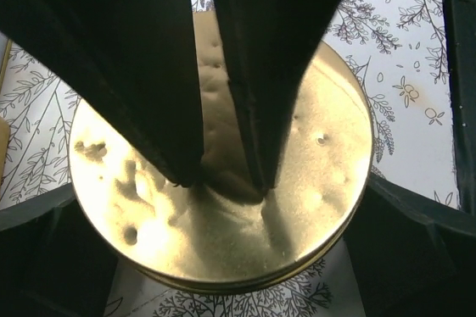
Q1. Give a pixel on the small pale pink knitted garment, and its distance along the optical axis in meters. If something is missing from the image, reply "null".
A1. null

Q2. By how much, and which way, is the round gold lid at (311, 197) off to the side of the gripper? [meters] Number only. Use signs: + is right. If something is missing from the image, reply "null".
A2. 0.020

